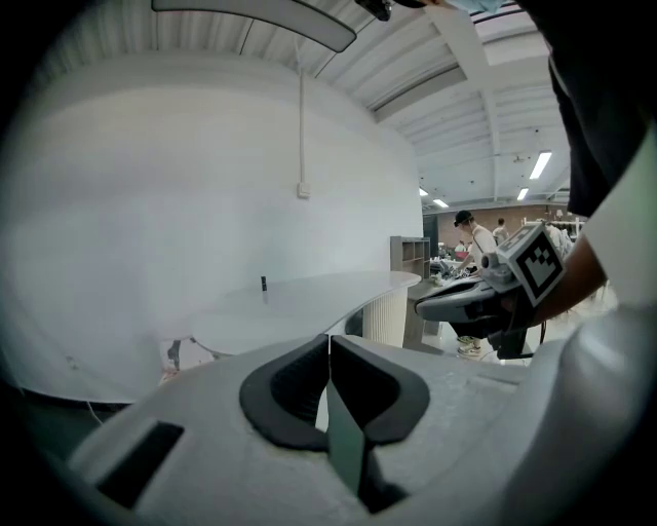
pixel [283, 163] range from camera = 0.87 meters
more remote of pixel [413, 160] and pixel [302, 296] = pixel [413, 160]
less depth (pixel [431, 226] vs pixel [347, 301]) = pixel [347, 301]
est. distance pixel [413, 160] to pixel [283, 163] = 2.16 meters
